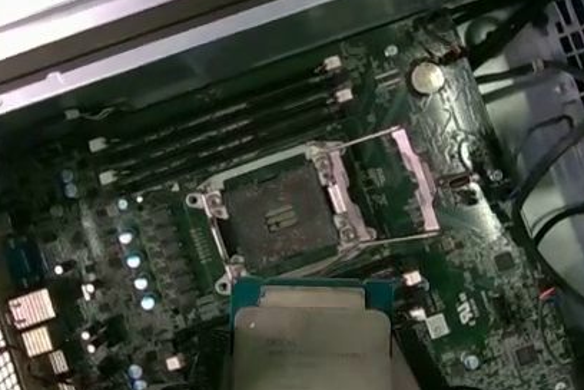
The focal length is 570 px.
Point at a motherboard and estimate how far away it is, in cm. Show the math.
Position in the image: (345, 158)
Endpoints: (23, 338), (499, 211)
Apparent size = sqrt((499 - 23)**2 + (338 - 211)**2) = 493 px
True size ~ 28.9 cm
Depth = focal length * true size / apparent size = 570 * 28.9 / 493 = 33.4 cm
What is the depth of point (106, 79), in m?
0.206
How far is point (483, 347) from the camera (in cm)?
34.6
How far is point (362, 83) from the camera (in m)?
0.354
